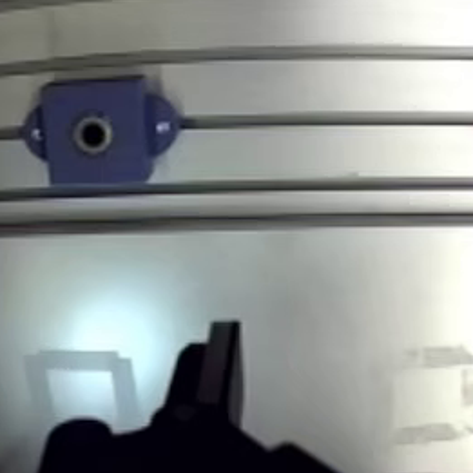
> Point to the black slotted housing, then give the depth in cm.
The camera can't see the black slotted housing from here.
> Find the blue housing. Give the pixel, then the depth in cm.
(120,138), 48 cm
